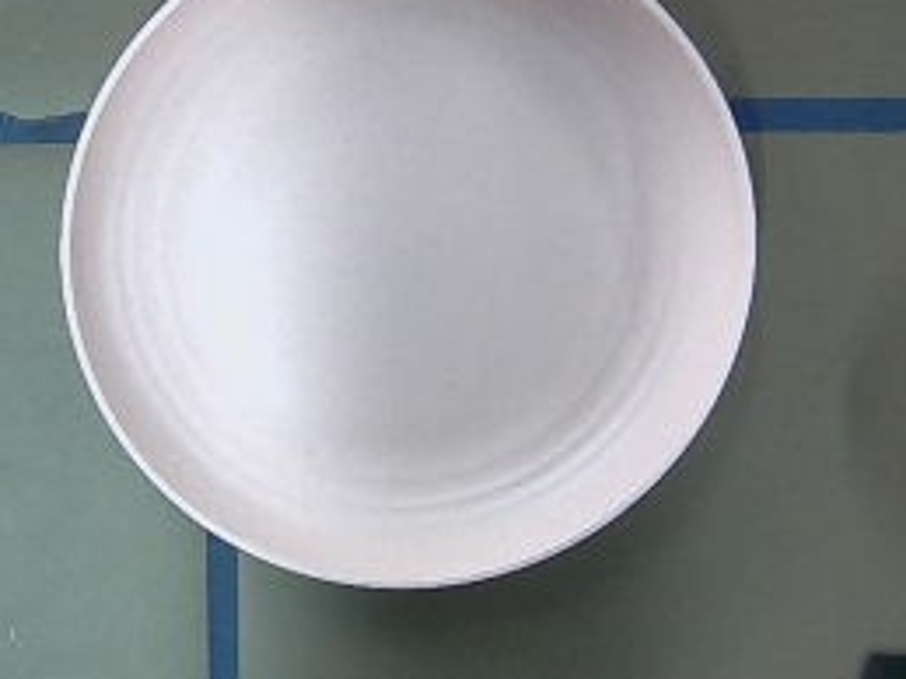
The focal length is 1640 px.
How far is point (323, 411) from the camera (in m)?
0.497
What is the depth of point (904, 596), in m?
0.506
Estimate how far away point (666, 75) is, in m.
0.458
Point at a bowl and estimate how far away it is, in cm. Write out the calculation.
Pixel: (411, 239)
Edge pixels: (163, 489), (650, 1)
Size in pixels = sqrt((650 - 163)^2 + (489 - 1)^2) = 689 px
Real size: about 19.7 cm
Distance = focal length * real size / size in pixels = 1640 * 19.7 / 689 = 46.9 cm
